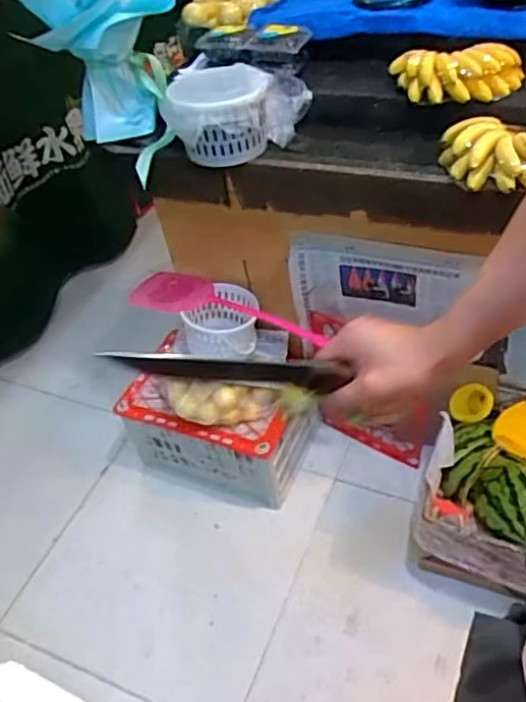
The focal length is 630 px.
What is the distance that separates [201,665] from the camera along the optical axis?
1414 mm

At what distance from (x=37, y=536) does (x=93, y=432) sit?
32.0 centimetres

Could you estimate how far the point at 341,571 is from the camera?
4.790ft

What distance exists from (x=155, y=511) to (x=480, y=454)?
0.84 m

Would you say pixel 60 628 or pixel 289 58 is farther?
pixel 60 628

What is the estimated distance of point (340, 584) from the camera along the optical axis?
1441 millimetres

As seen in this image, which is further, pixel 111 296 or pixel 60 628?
pixel 111 296

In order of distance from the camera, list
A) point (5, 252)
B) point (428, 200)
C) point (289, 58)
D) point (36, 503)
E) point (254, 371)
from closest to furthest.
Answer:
point (254, 371)
point (428, 200)
point (289, 58)
point (36, 503)
point (5, 252)

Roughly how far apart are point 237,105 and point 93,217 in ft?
4.22

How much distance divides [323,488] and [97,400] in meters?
0.80

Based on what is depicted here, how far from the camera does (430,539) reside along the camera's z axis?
1.31 m

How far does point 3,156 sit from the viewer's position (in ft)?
6.68

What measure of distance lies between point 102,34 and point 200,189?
317 mm

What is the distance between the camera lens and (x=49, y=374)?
210.0 cm

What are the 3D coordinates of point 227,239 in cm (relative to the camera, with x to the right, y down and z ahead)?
(-8.1, -26.0, 144.5)

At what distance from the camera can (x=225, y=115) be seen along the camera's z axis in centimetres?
103.9

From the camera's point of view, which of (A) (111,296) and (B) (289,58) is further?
(A) (111,296)

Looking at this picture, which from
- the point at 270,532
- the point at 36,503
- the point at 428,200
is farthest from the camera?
the point at 36,503

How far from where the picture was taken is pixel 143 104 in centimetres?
127.7

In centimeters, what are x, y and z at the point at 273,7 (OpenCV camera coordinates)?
(2.1, -72.7, 127.8)

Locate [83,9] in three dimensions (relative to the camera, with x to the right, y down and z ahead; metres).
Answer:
(-0.313, -0.599, 1.080)

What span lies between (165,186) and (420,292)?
1.834 ft

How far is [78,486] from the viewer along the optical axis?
1.86 m
